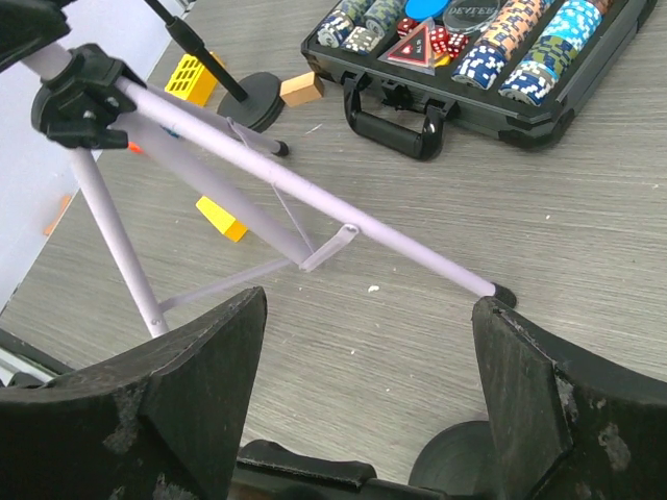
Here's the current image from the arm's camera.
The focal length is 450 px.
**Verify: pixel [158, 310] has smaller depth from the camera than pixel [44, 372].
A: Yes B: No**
A

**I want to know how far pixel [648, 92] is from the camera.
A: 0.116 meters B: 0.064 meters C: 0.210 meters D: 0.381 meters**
D

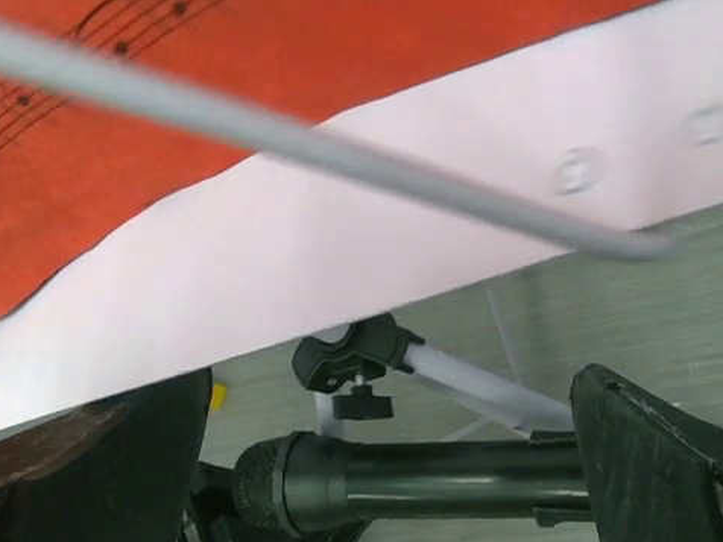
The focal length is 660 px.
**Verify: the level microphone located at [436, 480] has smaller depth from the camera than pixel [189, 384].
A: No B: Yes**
A

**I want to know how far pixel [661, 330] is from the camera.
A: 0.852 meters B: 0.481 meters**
B

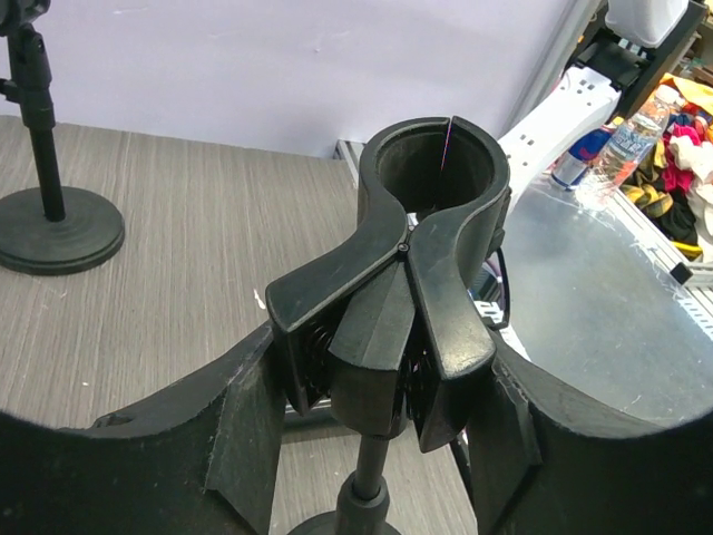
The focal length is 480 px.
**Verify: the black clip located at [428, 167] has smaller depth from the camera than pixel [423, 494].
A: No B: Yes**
B

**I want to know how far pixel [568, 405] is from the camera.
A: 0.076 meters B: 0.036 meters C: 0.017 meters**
A

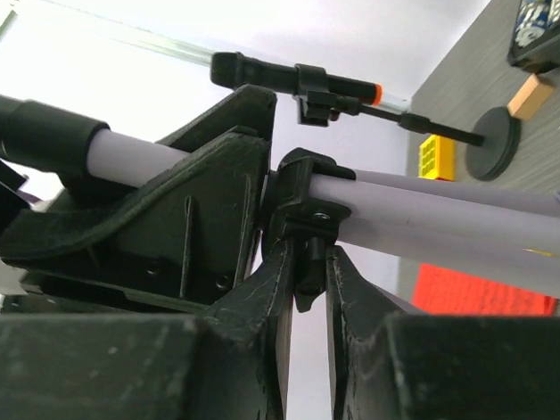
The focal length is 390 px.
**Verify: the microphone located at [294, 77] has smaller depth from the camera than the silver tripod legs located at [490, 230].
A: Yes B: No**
B

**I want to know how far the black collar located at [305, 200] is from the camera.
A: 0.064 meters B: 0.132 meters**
B

